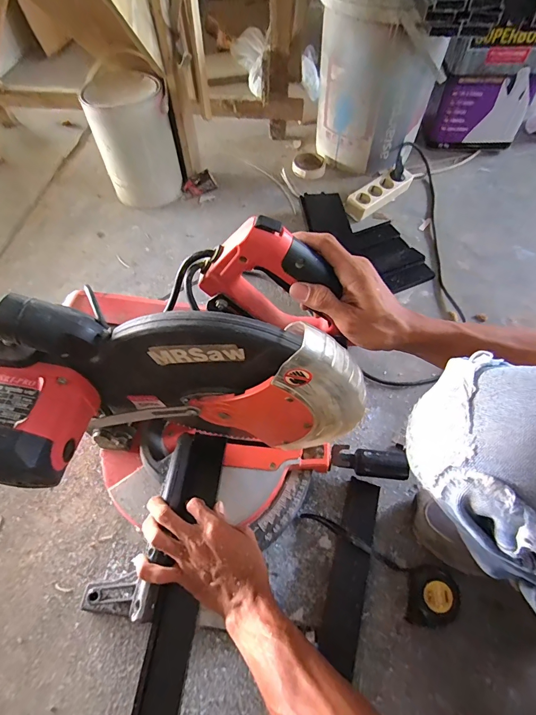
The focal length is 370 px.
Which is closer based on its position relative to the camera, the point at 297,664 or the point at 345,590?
the point at 297,664

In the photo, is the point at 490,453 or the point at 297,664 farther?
the point at 297,664

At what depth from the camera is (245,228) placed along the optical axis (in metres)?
0.330

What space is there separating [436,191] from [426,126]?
0.213 meters

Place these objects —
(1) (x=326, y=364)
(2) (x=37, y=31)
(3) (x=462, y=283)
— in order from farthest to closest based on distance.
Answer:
(2) (x=37, y=31)
(3) (x=462, y=283)
(1) (x=326, y=364)

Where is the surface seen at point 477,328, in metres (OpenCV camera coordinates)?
(0.211, -0.029, 0.369)

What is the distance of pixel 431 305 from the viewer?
2.437 feet

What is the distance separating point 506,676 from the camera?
44.7cm

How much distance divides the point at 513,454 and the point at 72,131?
53.53 inches

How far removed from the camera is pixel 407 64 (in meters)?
0.765

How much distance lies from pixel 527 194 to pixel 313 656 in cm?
111.2

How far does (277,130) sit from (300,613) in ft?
3.816

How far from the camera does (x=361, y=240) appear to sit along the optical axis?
2.712 feet

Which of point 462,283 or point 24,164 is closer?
point 462,283

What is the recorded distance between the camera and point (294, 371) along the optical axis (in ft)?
1.003

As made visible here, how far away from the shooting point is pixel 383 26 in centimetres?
72.2

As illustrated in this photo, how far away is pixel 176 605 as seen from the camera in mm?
413

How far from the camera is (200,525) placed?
0.402 meters

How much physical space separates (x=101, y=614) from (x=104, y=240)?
0.737 m

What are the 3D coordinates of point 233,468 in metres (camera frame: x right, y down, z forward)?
(-0.048, 0.154, 0.507)

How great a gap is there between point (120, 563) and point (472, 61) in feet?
4.072

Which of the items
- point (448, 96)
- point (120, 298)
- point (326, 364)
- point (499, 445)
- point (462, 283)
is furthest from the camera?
point (448, 96)

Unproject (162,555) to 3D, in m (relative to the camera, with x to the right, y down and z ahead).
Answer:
(-0.116, 0.218, 0.402)
